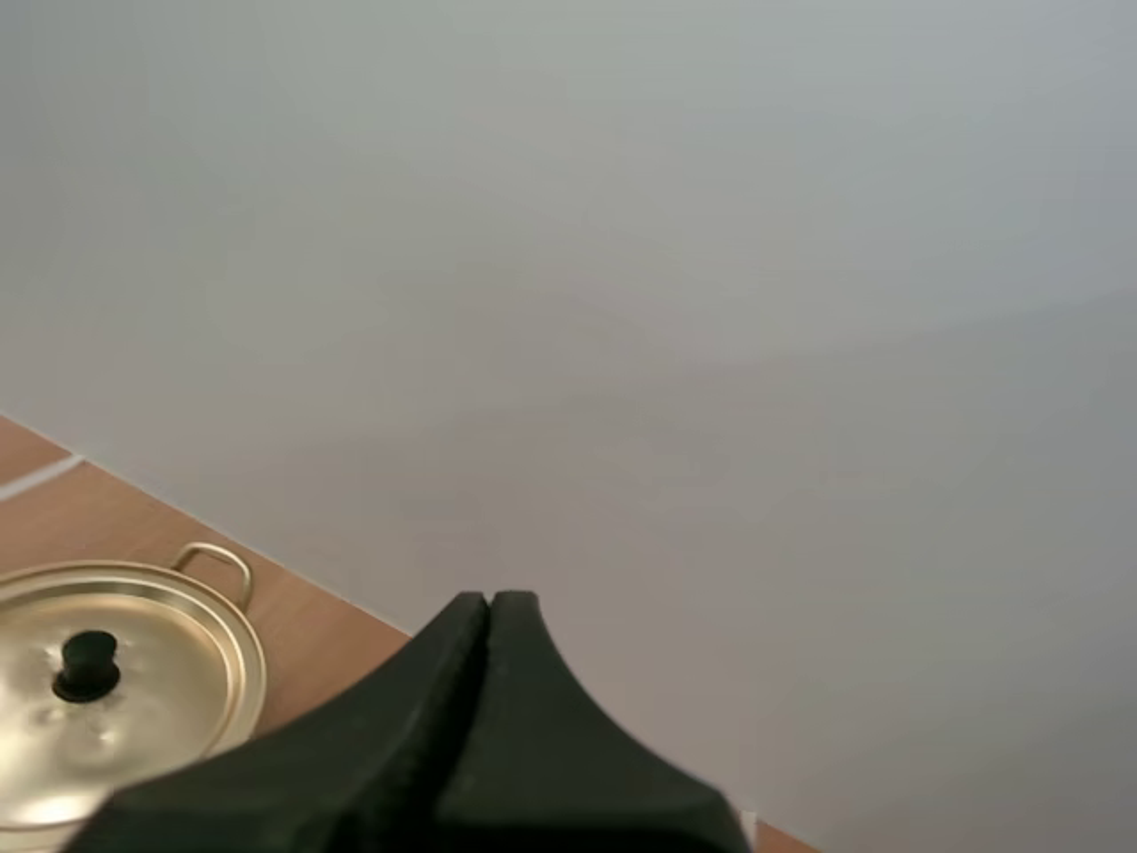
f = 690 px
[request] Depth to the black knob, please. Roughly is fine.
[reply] Approximately 33 cm.
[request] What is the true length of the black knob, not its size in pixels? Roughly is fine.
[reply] It comes to about 3 cm.
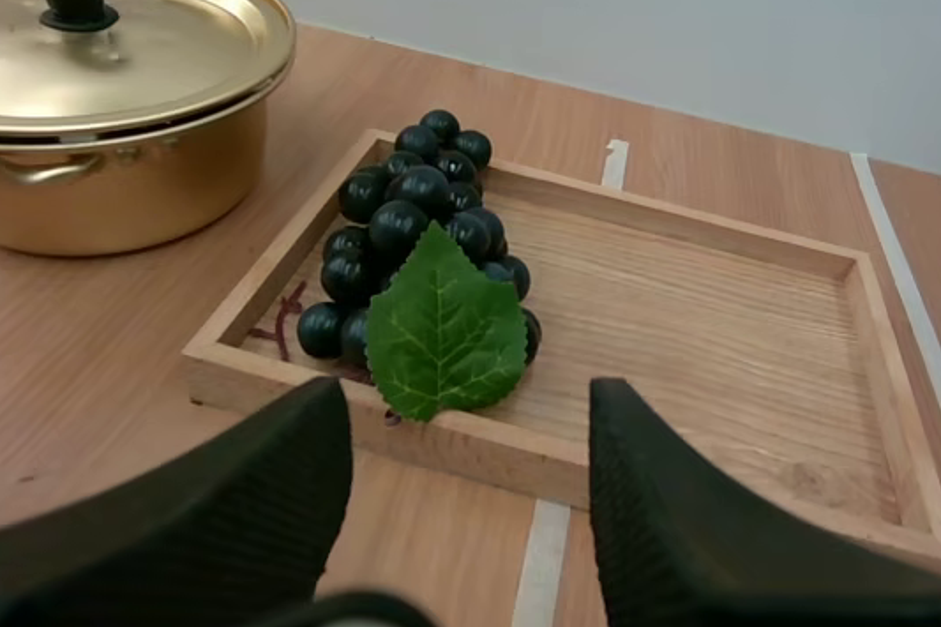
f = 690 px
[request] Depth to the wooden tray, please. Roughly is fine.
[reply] Approximately 30 cm.
